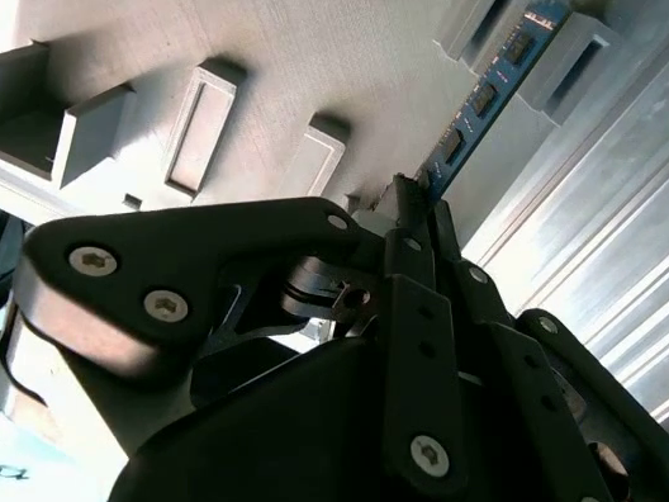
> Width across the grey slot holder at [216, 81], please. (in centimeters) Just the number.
1.7
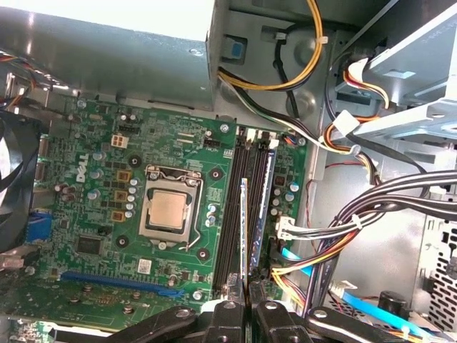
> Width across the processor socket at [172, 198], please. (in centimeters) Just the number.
5.0
